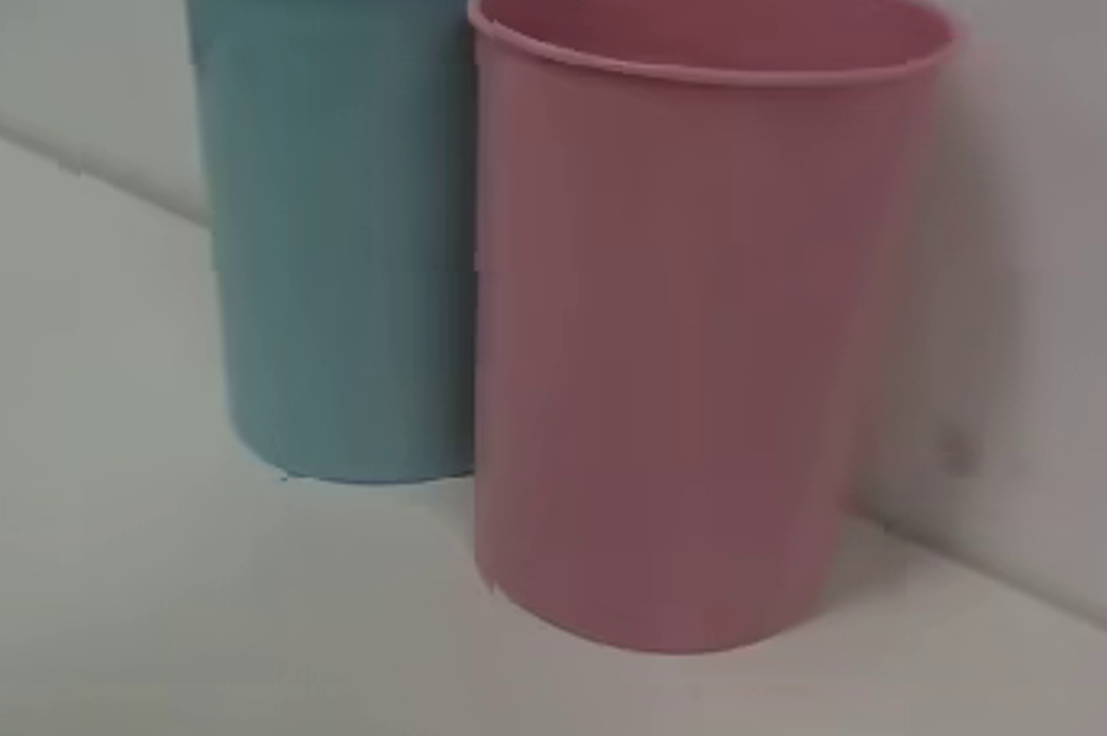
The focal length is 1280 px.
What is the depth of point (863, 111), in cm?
37.1
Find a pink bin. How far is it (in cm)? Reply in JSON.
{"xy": [695, 298], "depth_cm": 40.3}
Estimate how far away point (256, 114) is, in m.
0.499
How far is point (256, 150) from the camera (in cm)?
50.8
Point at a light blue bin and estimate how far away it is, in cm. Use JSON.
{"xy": [346, 192], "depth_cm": 50.3}
